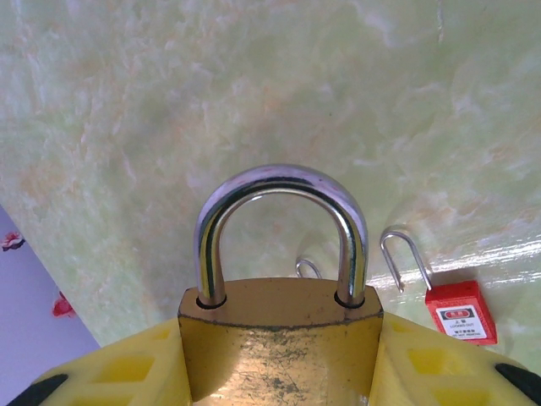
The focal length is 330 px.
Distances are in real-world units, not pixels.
[INFO] distance from the spot at pixel (523, 283) to the spot at pixel (129, 355): 27.7 cm
[INFO] the spot at pixel (129, 355) depth value: 7.1 cm
[INFO] spatial distance the spot at pixel (146, 72) to the spot at pixel (221, 126): 10.0 cm
[INFO] point-to-point distance the spot at pixel (487, 68)–the spot at pixel (65, 92): 44.1 cm
